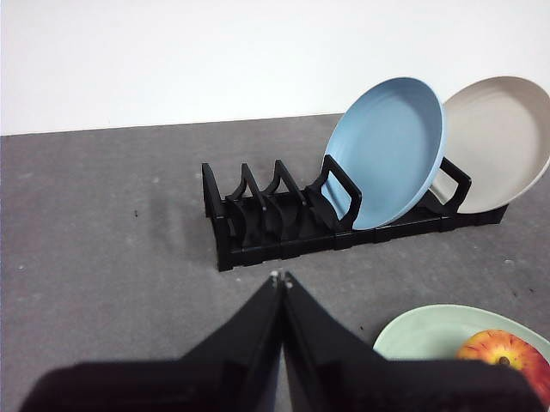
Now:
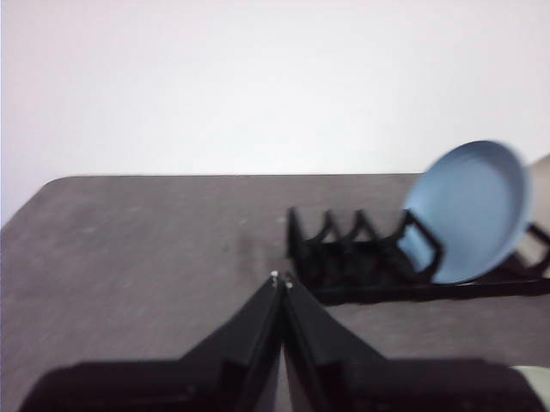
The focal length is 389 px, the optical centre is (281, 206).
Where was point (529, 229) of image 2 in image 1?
[444, 167]
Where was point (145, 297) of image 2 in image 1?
[43, 279]
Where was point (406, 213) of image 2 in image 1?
[327, 159]
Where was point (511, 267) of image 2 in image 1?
[427, 206]
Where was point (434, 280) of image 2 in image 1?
[355, 226]
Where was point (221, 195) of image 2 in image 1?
[130, 151]
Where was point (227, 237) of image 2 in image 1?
[138, 199]
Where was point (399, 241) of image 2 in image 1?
[320, 189]
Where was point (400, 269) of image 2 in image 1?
[322, 218]
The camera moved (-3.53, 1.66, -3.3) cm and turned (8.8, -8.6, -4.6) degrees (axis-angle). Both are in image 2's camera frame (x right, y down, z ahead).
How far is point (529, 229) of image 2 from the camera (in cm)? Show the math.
In image 1: (444, 167)
Lens distortion: small
With the camera's turn undone = (444, 167) rotated by (-8.8, 8.6, 4.6) degrees = (518, 243)
Disparity in y = 243 - 229 = 14 px
Pixels from centre = 243 - 206 = 37 px
Depth = (focal length · move down - pixels from centre · move ahead) / disparity = (389 · 1.66 - 37 · (-3.3)) / 14 = (645.74 - (-122.1)) / 14 = 767.84 / 14 = 54.8 cm
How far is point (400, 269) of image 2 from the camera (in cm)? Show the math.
In image 1: (322, 218)
Lens distortion: small
With the camera's turn undone = (322, 218) rotated by (-8.8, 8.6, 4.6) degrees = (380, 286)
Disparity in x = 380 - 400 = -20 px
Pixels from centre = 380 - 281 = 99 px
Depth = (focal length · move right - pixels from centre · move ahead) / disparity = (389 · (-3.53) - 99 · (-3.3)) / (-20) = (-1373.17 - (-326.7)) / (-20) = -1046.47 / (-20) = 52.3 cm
